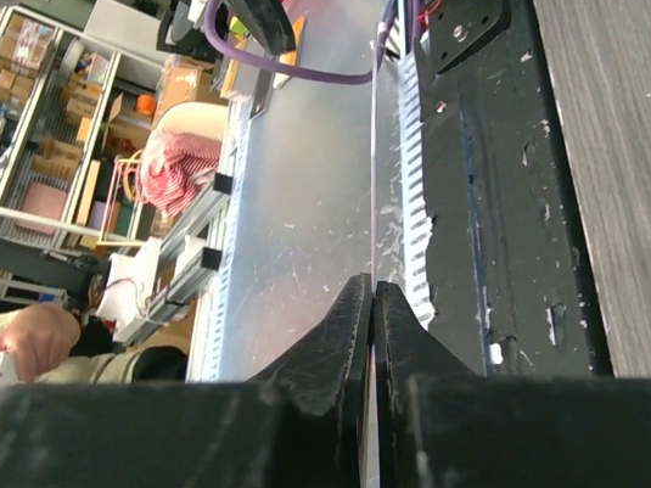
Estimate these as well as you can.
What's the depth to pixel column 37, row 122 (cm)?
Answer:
405.1
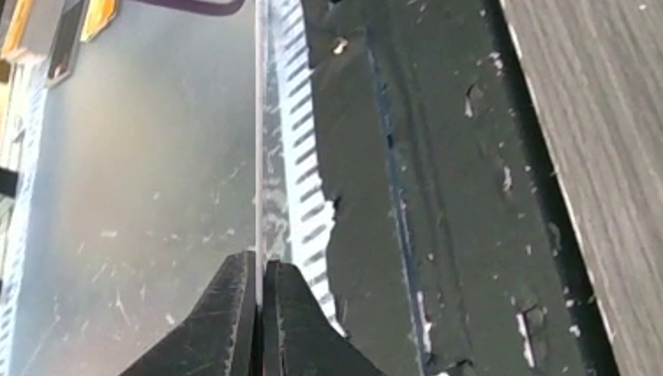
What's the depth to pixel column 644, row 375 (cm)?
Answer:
22.6
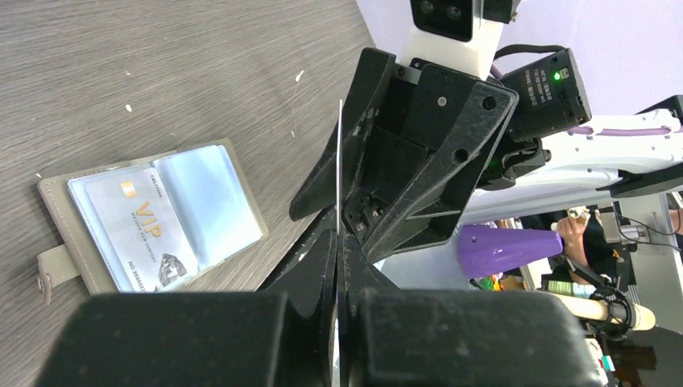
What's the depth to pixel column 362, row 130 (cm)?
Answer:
21.5
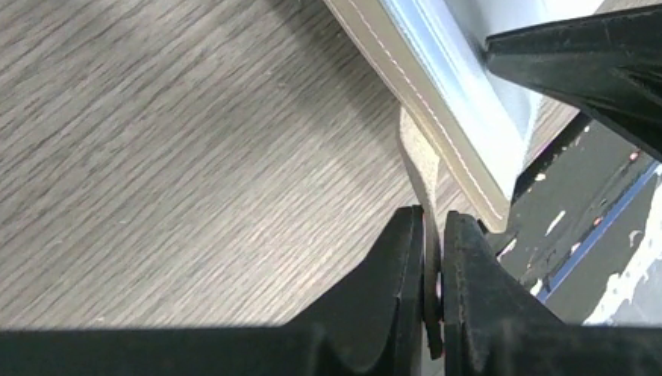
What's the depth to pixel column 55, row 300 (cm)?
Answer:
17.0
